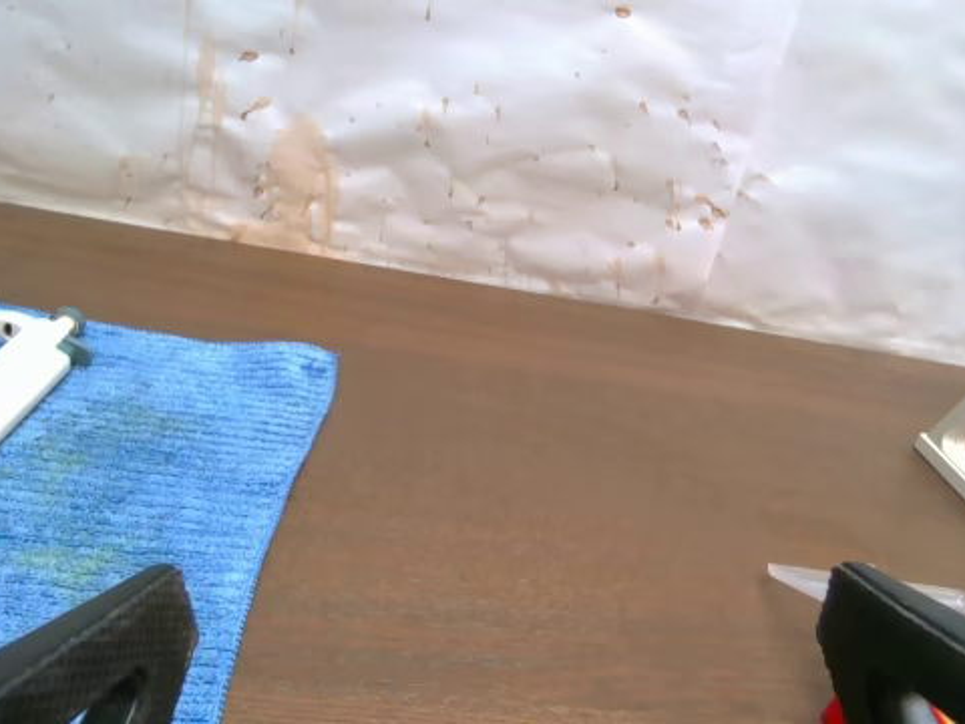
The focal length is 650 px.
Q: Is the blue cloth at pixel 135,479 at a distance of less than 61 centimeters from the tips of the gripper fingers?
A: Yes.
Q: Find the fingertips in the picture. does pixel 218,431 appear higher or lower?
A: Higher.
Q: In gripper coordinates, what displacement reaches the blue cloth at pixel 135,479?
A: 18.7 centimeters left, then 11.9 centimeters down, then 17.8 centimeters forward.
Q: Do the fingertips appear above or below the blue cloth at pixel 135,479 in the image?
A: Below.
